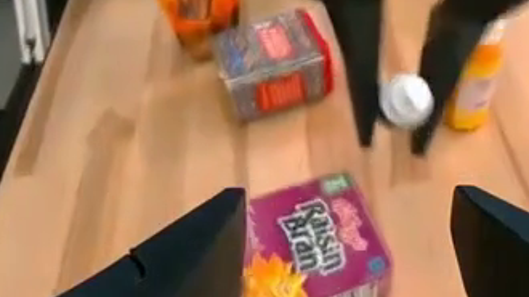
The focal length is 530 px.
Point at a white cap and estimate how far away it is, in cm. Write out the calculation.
Location: (404, 98)
Edge pixels: (388, 119), (424, 82)
Size in the image = sqrt((424 - 388)**2 + (119 - 82)**2) = 52 px
Actual size ~ 1.8 cm
Distance = focal length * actual size / size in the image = 530 * 1.8 / 52 = 18.3 cm
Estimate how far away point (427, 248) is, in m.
0.328
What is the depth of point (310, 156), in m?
0.381
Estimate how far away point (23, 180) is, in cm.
38.6
